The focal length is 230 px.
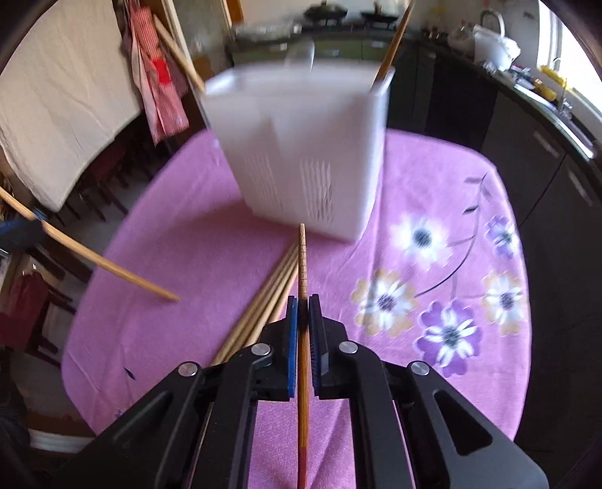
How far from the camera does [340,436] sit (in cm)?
13.9

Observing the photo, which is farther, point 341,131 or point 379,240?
point 379,240

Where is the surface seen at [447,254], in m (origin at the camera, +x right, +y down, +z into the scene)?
(0.158, 0.006, 0.211)

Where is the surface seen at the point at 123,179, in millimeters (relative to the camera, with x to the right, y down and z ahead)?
(-1747, -684, 1749)

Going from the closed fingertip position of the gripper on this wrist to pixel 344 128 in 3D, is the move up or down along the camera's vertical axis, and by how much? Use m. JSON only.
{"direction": "up", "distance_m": 0.109}

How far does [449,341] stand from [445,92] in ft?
4.444

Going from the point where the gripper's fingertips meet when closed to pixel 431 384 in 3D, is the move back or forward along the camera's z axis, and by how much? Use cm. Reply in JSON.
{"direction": "back", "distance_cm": 7.4}

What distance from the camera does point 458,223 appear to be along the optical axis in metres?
0.227

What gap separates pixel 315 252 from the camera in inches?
9.26

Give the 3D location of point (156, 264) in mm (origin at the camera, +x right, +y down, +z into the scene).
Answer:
(-184, 21, 258)

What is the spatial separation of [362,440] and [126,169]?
9.138ft

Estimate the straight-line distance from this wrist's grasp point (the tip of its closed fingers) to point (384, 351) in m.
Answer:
0.098

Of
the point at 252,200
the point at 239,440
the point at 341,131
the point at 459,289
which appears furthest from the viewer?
the point at 252,200

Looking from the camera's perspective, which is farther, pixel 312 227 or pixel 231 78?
pixel 312 227

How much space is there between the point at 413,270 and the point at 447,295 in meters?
0.044

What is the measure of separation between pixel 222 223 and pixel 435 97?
147.4cm

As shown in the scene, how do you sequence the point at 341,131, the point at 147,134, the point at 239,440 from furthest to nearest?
1. the point at 147,134
2. the point at 341,131
3. the point at 239,440

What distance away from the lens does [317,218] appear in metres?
0.223

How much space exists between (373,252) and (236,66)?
1.689 m

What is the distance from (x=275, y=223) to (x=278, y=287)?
81 millimetres

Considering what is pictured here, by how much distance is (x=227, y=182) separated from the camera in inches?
12.61

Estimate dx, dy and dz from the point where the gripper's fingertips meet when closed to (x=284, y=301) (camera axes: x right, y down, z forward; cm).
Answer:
(-1.5, 1.3, 8.2)

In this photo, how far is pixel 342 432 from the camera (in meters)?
0.140

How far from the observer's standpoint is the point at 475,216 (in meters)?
0.229

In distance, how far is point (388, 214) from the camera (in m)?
0.249

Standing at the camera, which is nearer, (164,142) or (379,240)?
(379,240)

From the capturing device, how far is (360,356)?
72 mm
